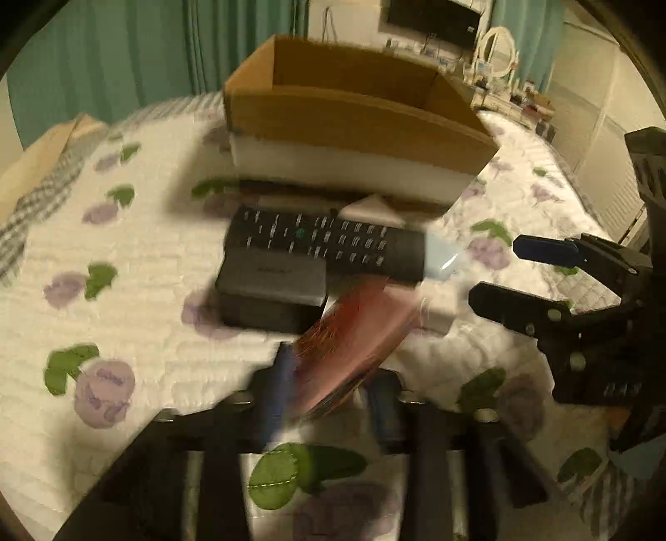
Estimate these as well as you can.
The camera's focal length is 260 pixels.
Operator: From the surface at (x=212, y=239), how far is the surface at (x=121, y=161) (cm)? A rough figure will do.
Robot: I'd say 20 cm.
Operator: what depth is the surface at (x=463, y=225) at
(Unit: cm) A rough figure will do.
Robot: Maybe 23 cm.
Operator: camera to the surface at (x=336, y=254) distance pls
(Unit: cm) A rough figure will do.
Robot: The camera is 17 cm from the surface at (x=336, y=254).
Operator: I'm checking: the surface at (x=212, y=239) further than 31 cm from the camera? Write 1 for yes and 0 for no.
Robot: 0
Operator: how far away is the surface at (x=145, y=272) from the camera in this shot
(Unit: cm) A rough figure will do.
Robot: Roughly 16 cm.
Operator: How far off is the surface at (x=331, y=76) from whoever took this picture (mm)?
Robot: Estimated at 250 mm.
